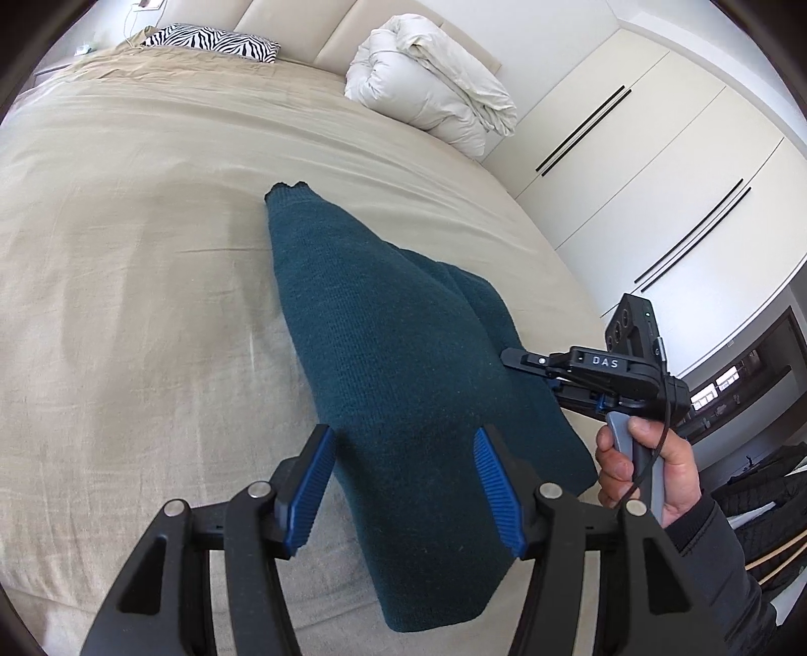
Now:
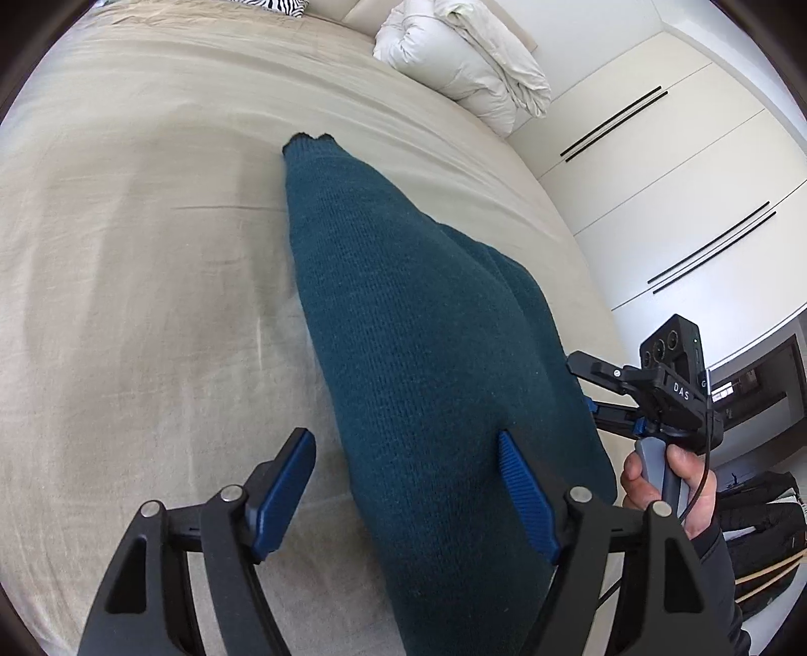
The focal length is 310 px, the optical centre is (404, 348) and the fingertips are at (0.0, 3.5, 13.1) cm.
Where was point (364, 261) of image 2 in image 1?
[329, 279]
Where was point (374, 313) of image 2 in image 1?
[336, 314]
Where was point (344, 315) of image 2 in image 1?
[315, 319]
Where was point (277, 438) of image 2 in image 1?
[266, 422]
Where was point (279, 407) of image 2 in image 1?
[268, 399]
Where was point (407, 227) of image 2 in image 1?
[364, 253]
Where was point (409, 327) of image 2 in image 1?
[362, 322]
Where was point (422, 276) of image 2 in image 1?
[373, 287]
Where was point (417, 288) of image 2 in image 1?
[368, 295]
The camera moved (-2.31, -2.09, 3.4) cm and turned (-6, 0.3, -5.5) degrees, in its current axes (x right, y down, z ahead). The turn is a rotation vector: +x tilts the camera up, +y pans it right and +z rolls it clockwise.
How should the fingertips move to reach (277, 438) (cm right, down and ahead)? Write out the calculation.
Match in image 1: (266, 422)
Lens distortion: small
With the camera's turn undone = (266, 422) rotated by (6, -0.3, 5.5) degrees = (262, 375)
Parallax in y = 375 - 438 = -63 px
Pixels from centre = 375 - 348 = 27 px
Depth = (focal length * move down - pixels from centre * move ahead) / parallax = (310 * (-2.09) - 27 * 3.4) / (-63) = (-647.9 - 91.8) / (-63) = -739.7 / (-63) = 11.7 cm
Right of the camera ~ -5.3 cm
Down from the camera ~ 3.7 cm
From the fingertips = (right, down, depth) - fingertips = (-5.3, 3.7, 11.7) - (0.0, 3.5, 13.1) = (-5.3, 0.2, -1.4) cm
Between the fingers? no
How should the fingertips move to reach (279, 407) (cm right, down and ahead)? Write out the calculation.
Match in image 1: (268, 399)
Lens distortion: small
With the camera's turn undone = (268, 399) rotated by (6, -0.3, 5.5) degrees = (265, 353)
Parallax in y = 353 - 407 = -54 px
Pixels from centre = 353 - 348 = 5 px
Depth = (focal length * move down - pixels from centre * move ahead) / parallax = (310 * (-2.09) - 5 * 3.4) / (-54) = (-647.9 - 17) / (-54) = -664.9 / (-54) = 12.3 cm
Right of the camera ~ -5.4 cm
Down from the camera ~ 2.5 cm
From the fingertips = (right, down, depth) - fingertips = (-5.4, 2.5, 12.3) - (0.0, 3.5, 13.1) = (-5.4, -1.0, -0.8) cm
Between the fingers? no
